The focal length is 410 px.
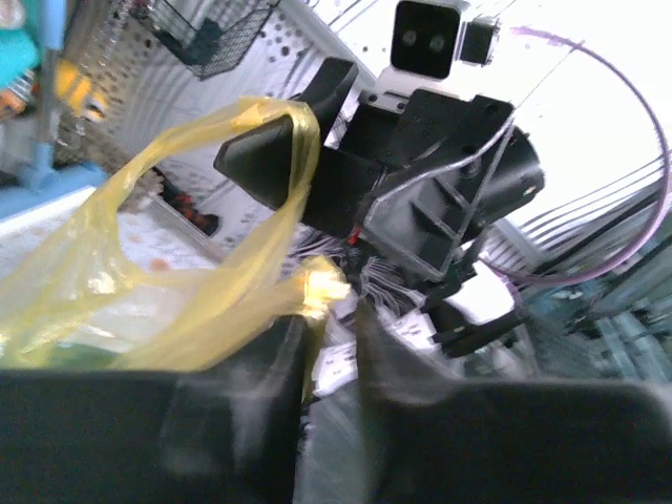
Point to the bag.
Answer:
(158, 305)

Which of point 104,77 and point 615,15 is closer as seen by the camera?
point 615,15

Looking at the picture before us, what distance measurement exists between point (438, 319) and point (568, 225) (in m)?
0.343

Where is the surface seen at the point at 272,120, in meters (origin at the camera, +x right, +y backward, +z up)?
(-0.031, -0.202, 0.069)

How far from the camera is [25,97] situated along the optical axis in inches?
18.60

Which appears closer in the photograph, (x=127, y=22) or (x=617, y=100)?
(x=617, y=100)

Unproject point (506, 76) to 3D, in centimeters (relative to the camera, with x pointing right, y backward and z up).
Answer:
(27.0, -63.7, 28.8)

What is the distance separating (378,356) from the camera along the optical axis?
0.089m

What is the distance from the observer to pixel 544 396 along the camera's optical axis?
3.4 centimetres

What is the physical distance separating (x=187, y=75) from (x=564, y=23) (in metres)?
0.635

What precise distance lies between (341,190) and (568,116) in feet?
1.917

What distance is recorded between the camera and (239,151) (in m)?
0.194

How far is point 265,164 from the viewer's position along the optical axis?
20.7 cm

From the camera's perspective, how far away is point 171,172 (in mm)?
883

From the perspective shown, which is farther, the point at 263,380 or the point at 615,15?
the point at 615,15

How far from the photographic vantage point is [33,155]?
565 millimetres

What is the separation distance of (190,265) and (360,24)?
52.7cm

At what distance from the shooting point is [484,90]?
2.154ft
